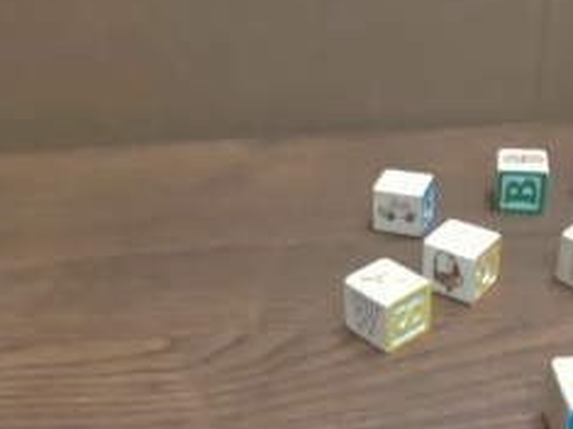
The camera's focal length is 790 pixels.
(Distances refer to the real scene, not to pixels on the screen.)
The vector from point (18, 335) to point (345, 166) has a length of 258 millimetres.
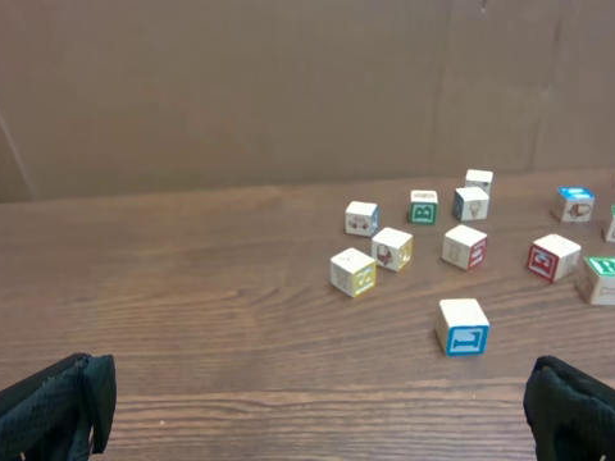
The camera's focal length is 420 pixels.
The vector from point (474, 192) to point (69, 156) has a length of 606 millimetres.
